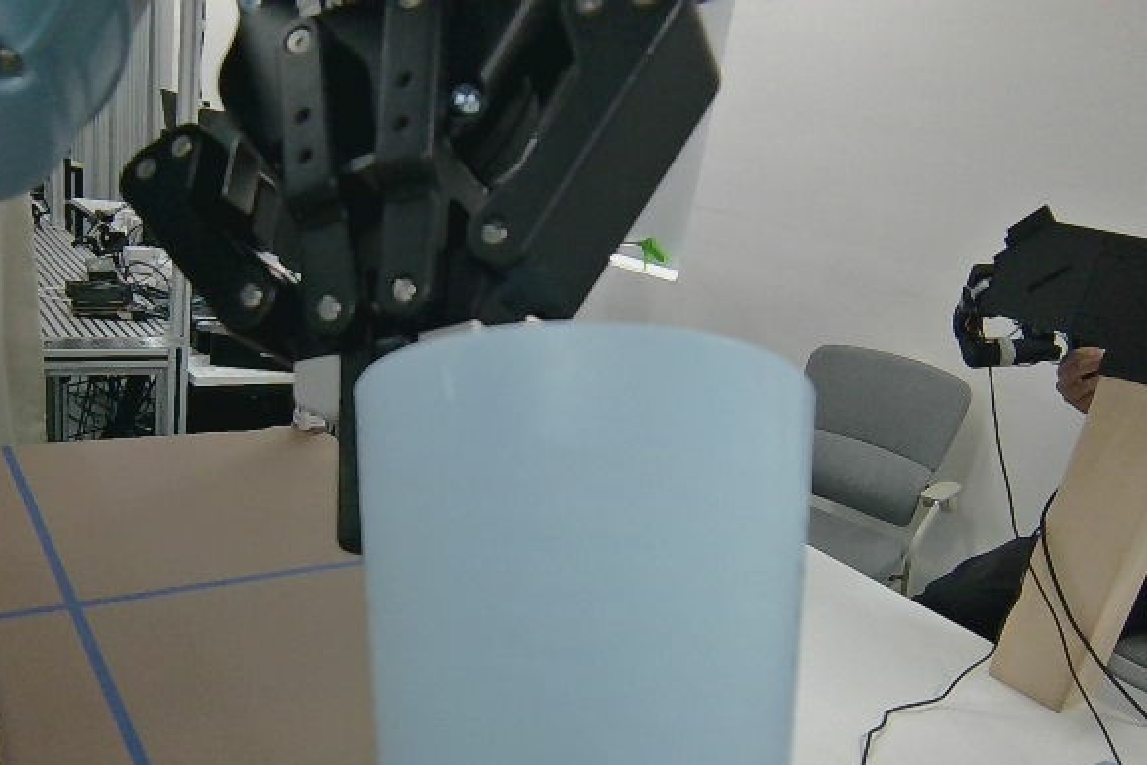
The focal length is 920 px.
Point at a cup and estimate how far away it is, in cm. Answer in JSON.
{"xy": [585, 490], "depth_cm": 12.3}
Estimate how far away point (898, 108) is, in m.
2.514
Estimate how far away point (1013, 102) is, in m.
2.262
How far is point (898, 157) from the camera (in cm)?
252.6
